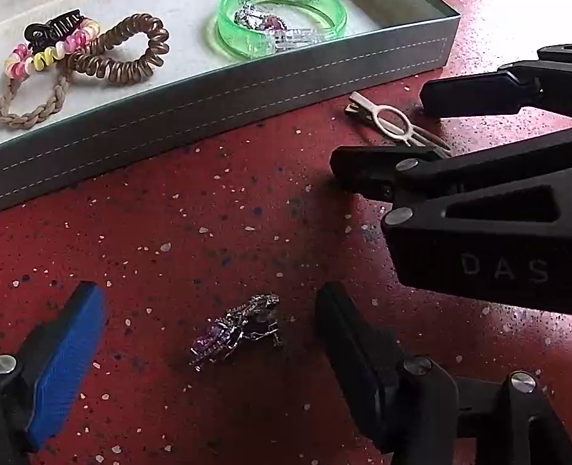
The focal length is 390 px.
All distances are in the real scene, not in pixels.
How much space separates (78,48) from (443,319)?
211 millimetres

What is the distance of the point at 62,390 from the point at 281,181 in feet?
0.369

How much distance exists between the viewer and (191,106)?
14.3 centimetres

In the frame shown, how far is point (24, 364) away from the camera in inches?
2.67

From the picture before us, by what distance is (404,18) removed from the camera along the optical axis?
0.693 ft

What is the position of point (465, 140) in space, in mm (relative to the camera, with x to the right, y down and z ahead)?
(92, -42, 177)

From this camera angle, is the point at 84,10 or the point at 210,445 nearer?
the point at 210,445

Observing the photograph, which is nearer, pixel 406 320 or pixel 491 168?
pixel 491 168

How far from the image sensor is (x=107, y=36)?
176mm

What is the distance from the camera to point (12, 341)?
11.3cm

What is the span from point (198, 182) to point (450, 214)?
0.333 ft

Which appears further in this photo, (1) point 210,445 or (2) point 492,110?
(2) point 492,110

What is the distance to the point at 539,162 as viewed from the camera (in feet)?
0.276

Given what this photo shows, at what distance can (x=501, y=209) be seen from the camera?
0.080 meters

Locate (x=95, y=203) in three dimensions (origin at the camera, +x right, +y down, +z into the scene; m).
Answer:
(-0.078, -0.011, 0.145)

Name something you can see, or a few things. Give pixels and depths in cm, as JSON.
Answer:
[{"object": "purple brooch", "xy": [235, 331], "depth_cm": 12.2}]

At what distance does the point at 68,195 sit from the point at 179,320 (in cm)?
7.5

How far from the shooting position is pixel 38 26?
15.9cm
